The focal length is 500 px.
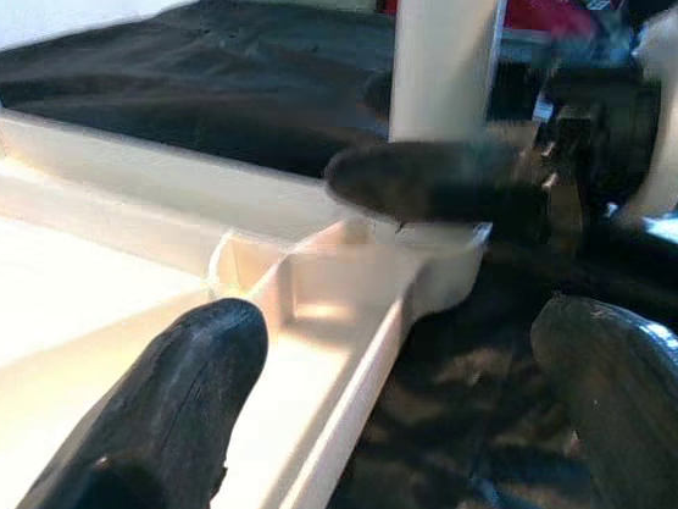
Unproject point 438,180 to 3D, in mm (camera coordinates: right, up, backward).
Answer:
(31, 23, -152)

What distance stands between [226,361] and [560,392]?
61mm

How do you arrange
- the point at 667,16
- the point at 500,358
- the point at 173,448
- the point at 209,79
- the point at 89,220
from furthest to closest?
the point at 209,79 > the point at 89,220 > the point at 500,358 > the point at 667,16 > the point at 173,448

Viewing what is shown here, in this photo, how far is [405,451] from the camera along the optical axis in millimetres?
146

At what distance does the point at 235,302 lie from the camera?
0.312ft

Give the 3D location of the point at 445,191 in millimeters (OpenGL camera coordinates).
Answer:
(33, 20, -153)

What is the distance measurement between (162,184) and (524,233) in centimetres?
18.1

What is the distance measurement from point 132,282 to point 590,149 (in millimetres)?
182

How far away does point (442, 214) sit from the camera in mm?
159

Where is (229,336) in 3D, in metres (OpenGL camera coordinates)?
(-0.019, -0.014, -0.085)

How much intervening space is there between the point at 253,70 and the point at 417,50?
304 mm

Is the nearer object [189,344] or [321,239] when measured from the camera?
[189,344]

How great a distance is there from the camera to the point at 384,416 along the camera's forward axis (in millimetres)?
157

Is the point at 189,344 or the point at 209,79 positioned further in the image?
the point at 209,79

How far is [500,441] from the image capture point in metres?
0.146

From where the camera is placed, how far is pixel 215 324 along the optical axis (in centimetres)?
8.4

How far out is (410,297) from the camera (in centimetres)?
17.6

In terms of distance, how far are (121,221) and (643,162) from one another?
202mm

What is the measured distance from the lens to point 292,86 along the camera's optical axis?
0.385 m

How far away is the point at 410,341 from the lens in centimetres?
18.2

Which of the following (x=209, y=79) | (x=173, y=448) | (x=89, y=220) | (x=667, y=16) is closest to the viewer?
(x=173, y=448)

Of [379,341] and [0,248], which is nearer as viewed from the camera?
[379,341]

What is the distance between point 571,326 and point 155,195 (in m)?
0.225
